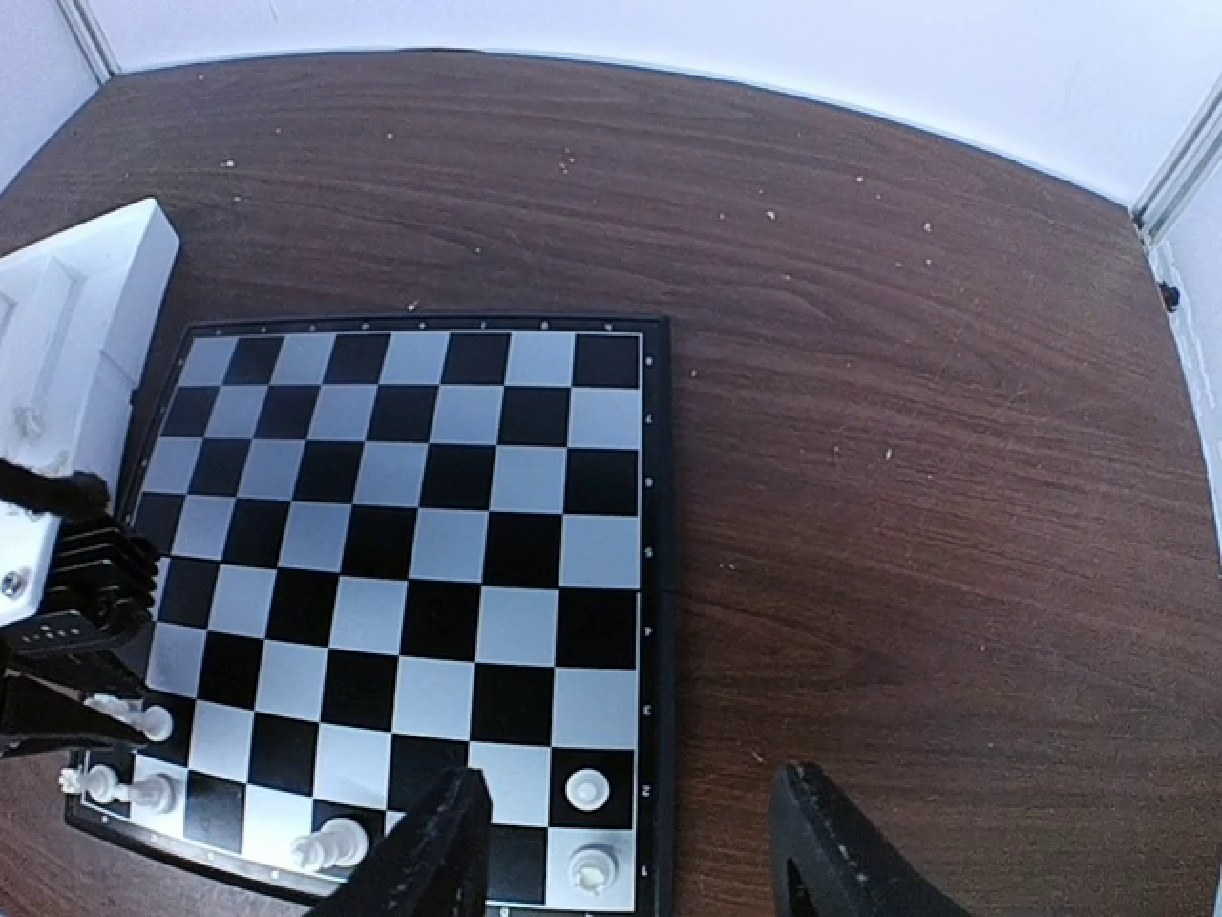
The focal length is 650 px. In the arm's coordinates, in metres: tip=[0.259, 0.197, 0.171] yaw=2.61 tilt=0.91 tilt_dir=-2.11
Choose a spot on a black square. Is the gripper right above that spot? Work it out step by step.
Black square: pixel (510, 707)
Where the gripper would land: (629, 788)
Error right in the picture: about -0.045 m
Error up in the picture: about 0.031 m
Picture right, in the arm's axes = (cos(yaw), sin(yaw)) = (cos(2.61), sin(2.61)) = (-0.862, 0.507)
Picture up, in the arm's axes = (-sin(yaw), cos(yaw)) = (-0.507, -0.862)
Move = error right * picture right + error up * picture up = -0.045 * (-0.862, 0.507) + 0.031 * (-0.507, -0.862) = (0.023, -0.050) m
Target = tip + move = (0.259, 0.197) + (0.023, -0.050) = (0.282, 0.147) m
Distance to move = sqrt(0.023^2 + (-0.050)^2) = 0.055 m
Lined up (within 0.02 m)? 0.055 >= 0.02, so no
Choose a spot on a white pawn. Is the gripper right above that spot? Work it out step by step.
White pawn: pixel (340, 841)
Where the gripper would land: (629, 788)
Error right in the picture: about -0.107 m
Error up in the picture: about -0.027 m
Picture right, in the arm's axes = (cos(yaw), sin(yaw)) = (cos(2.61), sin(2.61)) = (-0.862, 0.507)
Picture up, in the arm's axes = (-sin(yaw), cos(yaw)) = (-0.507, -0.862)
Move = error right * picture right + error up * picture up = -0.107 * (-0.862, 0.507) + (-0.027) * (-0.507, -0.862) = (0.106, -0.031) m
Target = tip + move = (0.259, 0.197) + (0.106, -0.031) = (0.365, 0.166) m
Distance to move = sqrt(0.106^2 + (-0.031)^2) = 0.110 m
Lined up (within 0.02 m)? 0.110 >= 0.02, so no
